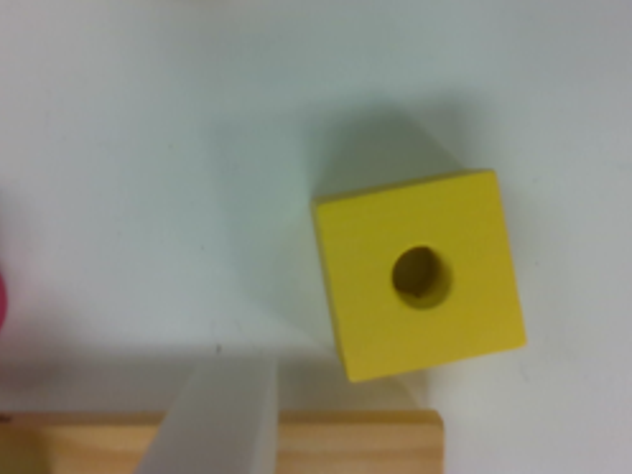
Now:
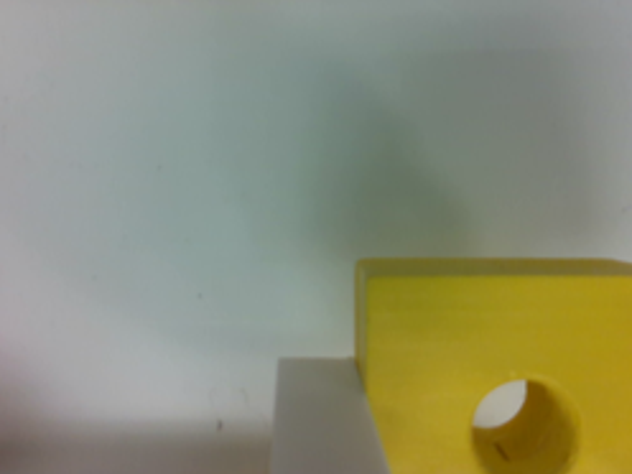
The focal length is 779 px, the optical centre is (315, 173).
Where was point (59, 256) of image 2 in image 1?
[91, 216]
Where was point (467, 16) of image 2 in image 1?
[413, 28]
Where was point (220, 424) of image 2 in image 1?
[219, 347]
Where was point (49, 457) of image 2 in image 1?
[83, 374]
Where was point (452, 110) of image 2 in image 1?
[401, 102]
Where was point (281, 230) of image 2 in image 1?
[266, 196]
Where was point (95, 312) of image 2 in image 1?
[119, 260]
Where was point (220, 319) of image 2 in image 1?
[218, 266]
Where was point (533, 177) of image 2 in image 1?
[464, 154]
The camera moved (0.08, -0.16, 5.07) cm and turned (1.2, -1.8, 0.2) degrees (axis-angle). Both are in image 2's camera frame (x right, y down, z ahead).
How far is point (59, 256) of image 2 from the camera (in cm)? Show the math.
In image 1: (91, 216)
Lens distortion: small
Without the rotation = (91, 216) rotated by (-1.2, 1.8, -0.2) degrees = (117, 233)
Disparity in x = 117 − 59 = 58 px
Pixels from centre = 117 − 315 = -198 px
Depth = (focal length × move right − pixels from centre × move ahead) / disparity = (779 × 0.08 − (-198) × 5.07) / 58 = (62.32 − (-1003.86)) / 58 = 1066.18 / 58 = 18.4 cm
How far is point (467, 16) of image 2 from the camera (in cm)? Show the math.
In image 1: (413, 28)
Lens distortion: small
Without the rotation = (413, 28) rotated by (-1.2, 1.8, -0.2) degrees = (437, 44)
Disparity in x = 437 − 467 = -30 px
Pixels from centre = 437 − 315 = 122 px
Depth = (focal length × move right − pixels from centre × move ahead) / disparity = (779 × 0.08 − 122 × 5.07) / (-30) = (62.32 − 618.54) / (-30) = -556.22 / (-30) = 18.5 cm
